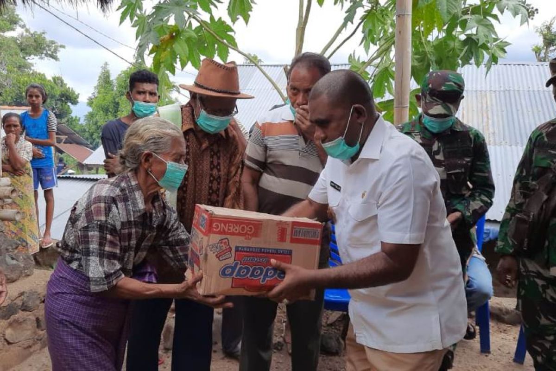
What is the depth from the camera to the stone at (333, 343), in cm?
399.4
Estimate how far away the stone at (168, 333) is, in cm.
401.2
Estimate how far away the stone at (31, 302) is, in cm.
432.4
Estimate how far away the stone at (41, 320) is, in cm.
432.4
